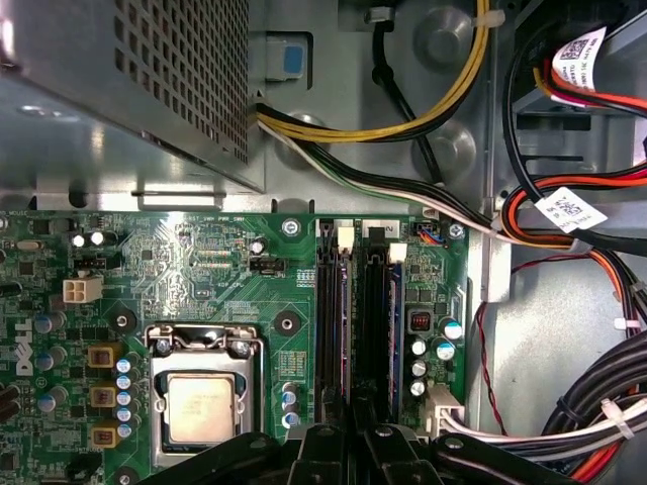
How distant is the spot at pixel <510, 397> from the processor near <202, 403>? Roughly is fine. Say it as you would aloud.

Fifteen centimetres.

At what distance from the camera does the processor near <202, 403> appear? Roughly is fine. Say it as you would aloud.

Eighteen centimetres.

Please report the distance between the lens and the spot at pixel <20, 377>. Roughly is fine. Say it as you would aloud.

Eighteen centimetres.

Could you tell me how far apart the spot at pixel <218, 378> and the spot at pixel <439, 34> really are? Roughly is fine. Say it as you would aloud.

Eighteen centimetres.

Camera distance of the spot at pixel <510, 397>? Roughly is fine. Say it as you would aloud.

Nineteen centimetres.

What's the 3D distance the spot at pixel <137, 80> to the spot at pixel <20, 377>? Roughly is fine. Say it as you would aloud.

Nineteen centimetres.

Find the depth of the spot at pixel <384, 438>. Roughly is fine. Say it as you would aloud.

Ten centimetres.

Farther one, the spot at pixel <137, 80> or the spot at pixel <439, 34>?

The spot at pixel <439, 34>.

